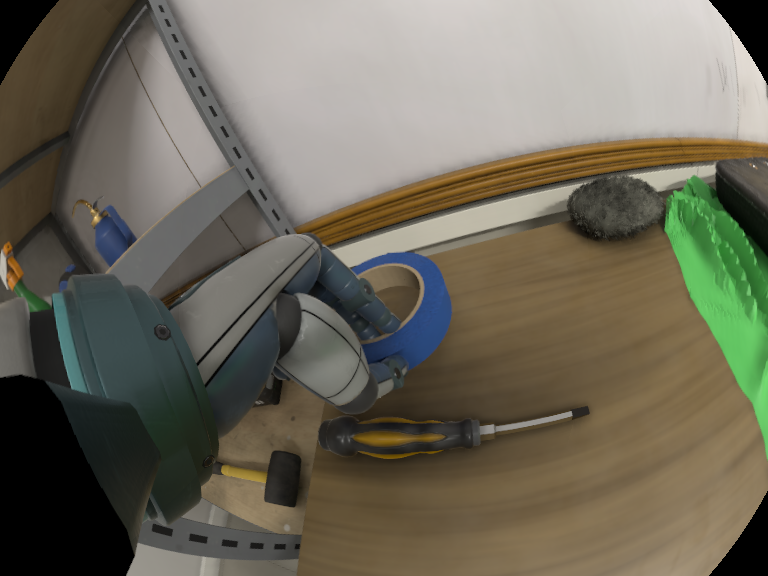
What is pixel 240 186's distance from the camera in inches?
11.77

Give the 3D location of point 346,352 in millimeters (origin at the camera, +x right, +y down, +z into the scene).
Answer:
(-13, 23, 89)

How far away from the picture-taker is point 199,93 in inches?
8.65

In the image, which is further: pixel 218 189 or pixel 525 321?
pixel 218 189

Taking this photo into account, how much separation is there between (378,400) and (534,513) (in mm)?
152

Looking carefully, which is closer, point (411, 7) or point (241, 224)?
point (411, 7)

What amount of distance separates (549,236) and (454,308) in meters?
0.151

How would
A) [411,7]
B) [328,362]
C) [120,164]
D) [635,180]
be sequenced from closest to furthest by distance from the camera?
[328,362] < [411,7] < [635,180] < [120,164]

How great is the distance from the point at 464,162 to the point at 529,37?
0.720 feet

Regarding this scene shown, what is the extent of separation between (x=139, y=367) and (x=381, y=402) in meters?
0.198

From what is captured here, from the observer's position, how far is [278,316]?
0.076m

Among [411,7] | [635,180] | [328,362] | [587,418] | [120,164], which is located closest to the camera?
[328,362]

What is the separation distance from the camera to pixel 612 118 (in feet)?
0.764

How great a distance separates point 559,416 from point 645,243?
236 mm

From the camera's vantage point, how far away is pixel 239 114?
0.952 feet

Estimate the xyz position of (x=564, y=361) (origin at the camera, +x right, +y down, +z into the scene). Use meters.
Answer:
(0.139, 0.057, 0.163)

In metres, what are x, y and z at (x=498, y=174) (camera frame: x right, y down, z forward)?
(0.163, -0.162, 0.325)

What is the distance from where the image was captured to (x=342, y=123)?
30.7 centimetres

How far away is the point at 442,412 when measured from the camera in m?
0.179

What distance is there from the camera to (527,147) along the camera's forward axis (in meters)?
0.302

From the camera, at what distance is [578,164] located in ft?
0.941

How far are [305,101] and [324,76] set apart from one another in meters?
0.045
